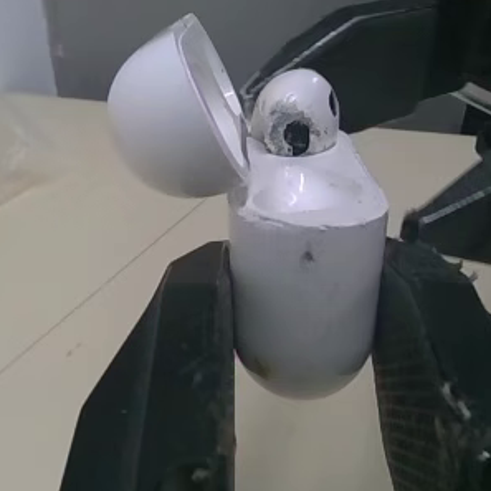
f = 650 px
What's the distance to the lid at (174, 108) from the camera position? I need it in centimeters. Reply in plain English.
Measured from the camera, the lid at (174, 108) is 7.9 cm away.
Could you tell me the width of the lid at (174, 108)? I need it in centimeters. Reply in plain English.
Width-wise, the lid at (174, 108) comes in at 1.7 cm.
